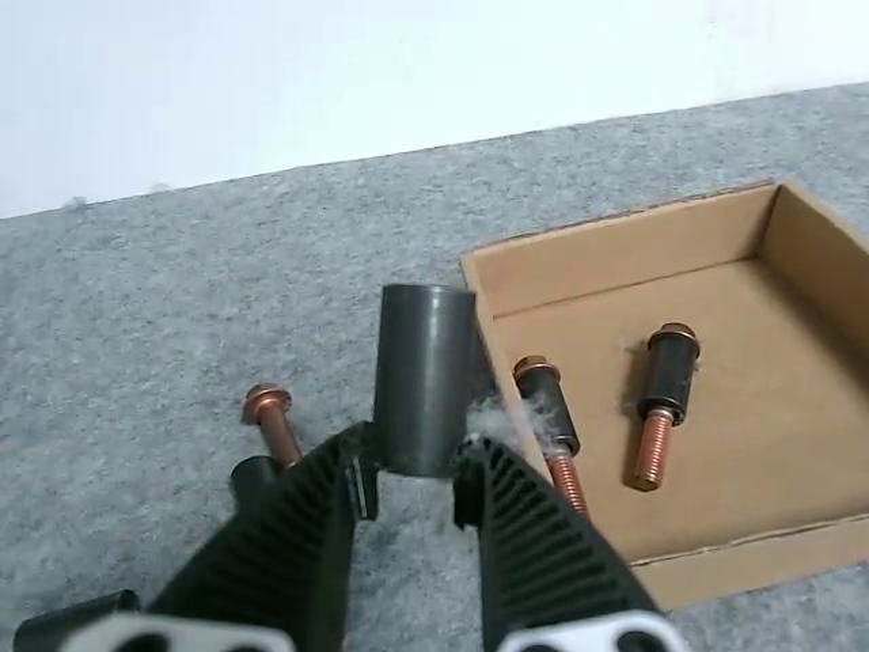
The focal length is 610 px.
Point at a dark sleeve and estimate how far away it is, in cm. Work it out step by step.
Location: (424, 374)
Endpoints: (416, 476), (429, 286)
Span in the image = √((429 − 416)² + (476 − 286)²) = 190 px
Actual span ≈ 3.9 cm
Distance from the camera = focal length × actual span ÷ span in the image = 610 × 3.9 ÷ 190 = 12.5 cm
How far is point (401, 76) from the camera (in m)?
0.409
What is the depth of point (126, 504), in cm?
24.4
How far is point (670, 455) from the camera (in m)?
0.226
